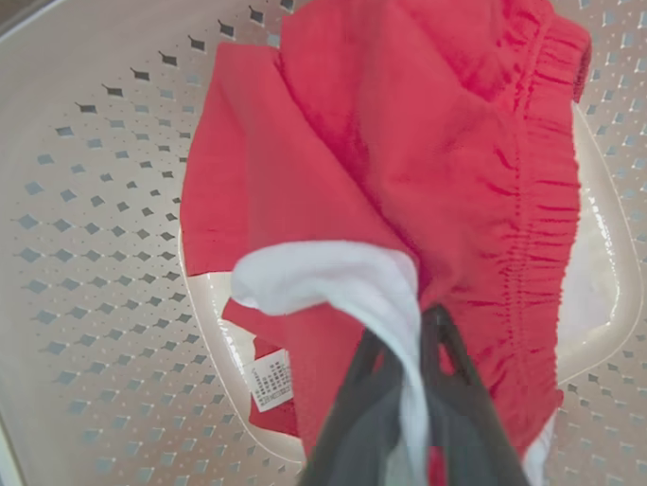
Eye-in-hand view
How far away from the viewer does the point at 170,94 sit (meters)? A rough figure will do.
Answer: Close to 0.20 m.
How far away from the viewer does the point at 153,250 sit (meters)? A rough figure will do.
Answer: Close to 0.23 m.
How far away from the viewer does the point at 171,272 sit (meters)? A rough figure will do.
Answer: Close to 0.23 m.
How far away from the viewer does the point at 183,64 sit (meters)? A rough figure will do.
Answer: Close to 0.19 m.
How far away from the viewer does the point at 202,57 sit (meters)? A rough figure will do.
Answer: Close to 0.18 m.
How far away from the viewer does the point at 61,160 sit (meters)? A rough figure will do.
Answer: Close to 0.21 m.
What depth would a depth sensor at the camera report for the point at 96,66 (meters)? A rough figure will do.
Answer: I'd estimate 0.17 m.
